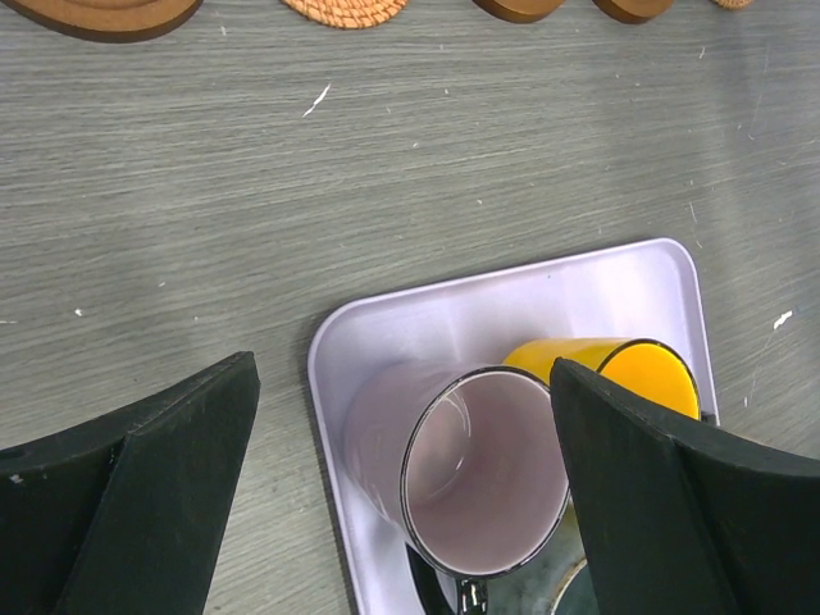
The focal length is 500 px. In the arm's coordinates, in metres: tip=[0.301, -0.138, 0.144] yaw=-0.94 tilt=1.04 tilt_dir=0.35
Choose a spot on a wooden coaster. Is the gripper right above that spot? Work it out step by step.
Wooden coaster: pixel (98, 19)
Going straight down, the gripper lands at: (305, 361)
Error right in the picture ≈ -0.101 m
Error up in the picture ≈ 0.149 m
Picture right, in the arm's axes = (cos(yaw), sin(yaw)) = (cos(-0.94), sin(-0.94)) = (0.590, -0.808)
Picture up, in the arm's axes = (-sin(yaw), cos(yaw)) = (0.808, 0.590)
Move = error right × picture right + error up × picture up = -0.101 × (0.590, -0.808) + 0.149 × (0.808, 0.590) = (0.061, 0.170) m
New position = tip + move = (0.301, -0.138) + (0.061, 0.170) = (0.362, 0.032) m
Length of the move = √(0.061² + 0.170²) = 0.181 m
Lined up (within 0.02 m)? 0.181 ≥ 0.02, so no
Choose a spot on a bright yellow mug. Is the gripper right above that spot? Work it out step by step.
Bright yellow mug: pixel (645, 365)
Going straight down, the gripper lands at: (305, 361)
Error right in the picture ≈ 0.165 m
Error up in the picture ≈ 0.000 m
Picture right, in the arm's axes = (cos(yaw), sin(yaw)) = (cos(-0.94), sin(-0.94)) = (0.590, -0.808)
Picture up, in the arm's axes = (-sin(yaw), cos(yaw)) = (0.808, 0.590)
Move = error right × picture right + error up × picture up = 0.165 × (0.590, -0.808) + 0.000 × (0.808, 0.590) = (0.097, -0.133) m
New position = tip + move = (0.301, -0.138) + (0.097, -0.133) = (0.398, -0.271) m
Length of the move = √(0.097² + (-0.133)²) = 0.165 m
Lined up (within 0.02 m)? 0.165 ≥ 0.02, so no
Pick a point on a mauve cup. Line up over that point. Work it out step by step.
Mauve cup: pixel (454, 451)
Going straight down, the gripper lands at: (305, 361)
Error right in the picture ≈ 0.088 m
Error up in the picture ≈ -0.051 m
Picture right, in the arm's axes = (cos(yaw), sin(yaw)) = (cos(-0.94), sin(-0.94)) = (0.590, -0.808)
Picture up, in the arm's axes = (-sin(yaw), cos(yaw)) = (0.808, 0.590)
Move = error right × picture right + error up × picture up = 0.088 × (0.590, -0.808) + (-0.051) × (0.808, 0.590) = (0.011, -0.101) m
New position = tip + move = (0.301, -0.138) + (0.011, -0.101) = (0.312, -0.239) m
Length of the move = √(0.011² + (-0.101)²) = 0.102 m
Lined up to begin with (within 0.02 m)? 0.102 ≥ 0.02, so no
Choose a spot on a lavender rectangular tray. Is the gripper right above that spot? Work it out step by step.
Lavender rectangular tray: pixel (628, 291)
Going straight down, the gripper lands at: (305, 361)
Error right in the picture ≈ 0.238 m
Error up in the picture ≈ 0.053 m
Picture right, in the arm's axes = (cos(yaw), sin(yaw)) = (cos(-0.94), sin(-0.94)) = (0.590, -0.808)
Picture up, in the arm's axes = (-sin(yaw), cos(yaw)) = (0.808, 0.590)
Move = error right × picture right + error up × picture up = 0.238 × (0.590, -0.808) + 0.053 × (0.808, 0.590) = (0.183, -0.161) m
New position = tip + move = (0.301, -0.138) + (0.183, -0.161) = (0.484, -0.299) m
Length of the move = √(0.183² + (-0.161)²) = 0.244 m
Lined up (within 0.02 m)? 0.244 ≥ 0.02, so no
